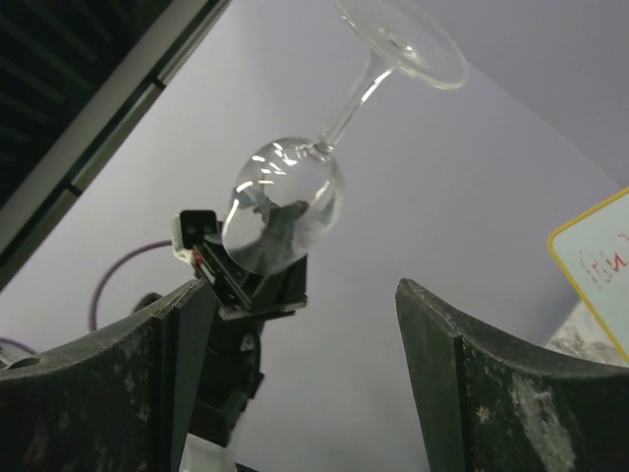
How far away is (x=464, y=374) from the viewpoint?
0.260 feet

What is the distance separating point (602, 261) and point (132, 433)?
0.61 meters

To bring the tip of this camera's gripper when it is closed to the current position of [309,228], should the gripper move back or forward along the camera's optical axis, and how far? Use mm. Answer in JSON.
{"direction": "forward", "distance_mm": 80}

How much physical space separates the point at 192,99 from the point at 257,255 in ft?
2.01

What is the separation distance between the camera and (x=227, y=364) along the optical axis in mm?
358

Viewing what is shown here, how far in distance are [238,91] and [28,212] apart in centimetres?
239.0

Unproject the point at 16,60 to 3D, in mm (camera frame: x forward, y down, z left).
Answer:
(1824, -854, 1443)

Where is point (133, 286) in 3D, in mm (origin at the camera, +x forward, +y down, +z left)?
(752, 94, 362)

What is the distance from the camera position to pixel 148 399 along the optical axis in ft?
0.31

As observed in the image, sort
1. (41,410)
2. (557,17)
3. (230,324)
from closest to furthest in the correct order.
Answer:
(41,410), (230,324), (557,17)

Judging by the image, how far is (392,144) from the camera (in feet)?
2.57

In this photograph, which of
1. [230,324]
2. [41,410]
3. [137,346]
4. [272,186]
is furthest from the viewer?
[230,324]

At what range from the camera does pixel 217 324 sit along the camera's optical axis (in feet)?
1.12

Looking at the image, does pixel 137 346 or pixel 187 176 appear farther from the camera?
pixel 187 176

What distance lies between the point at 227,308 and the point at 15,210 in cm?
282.8

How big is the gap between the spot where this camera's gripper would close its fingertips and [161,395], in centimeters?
6.4

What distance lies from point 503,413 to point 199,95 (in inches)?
31.54

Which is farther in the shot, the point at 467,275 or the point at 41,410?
the point at 467,275

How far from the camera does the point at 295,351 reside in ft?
2.56

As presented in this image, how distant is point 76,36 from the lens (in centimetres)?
202.4

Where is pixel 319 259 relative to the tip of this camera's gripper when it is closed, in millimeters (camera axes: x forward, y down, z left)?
(629, 21, -10)

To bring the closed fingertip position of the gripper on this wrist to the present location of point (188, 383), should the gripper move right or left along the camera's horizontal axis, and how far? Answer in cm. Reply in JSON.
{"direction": "left", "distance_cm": 3.5}

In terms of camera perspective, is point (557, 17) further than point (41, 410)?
Yes

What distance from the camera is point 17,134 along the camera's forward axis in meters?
2.13

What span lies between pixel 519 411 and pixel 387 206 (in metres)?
0.74

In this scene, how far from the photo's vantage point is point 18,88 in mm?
1939

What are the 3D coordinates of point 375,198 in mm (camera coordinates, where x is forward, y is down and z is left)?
(783, -83, -118)
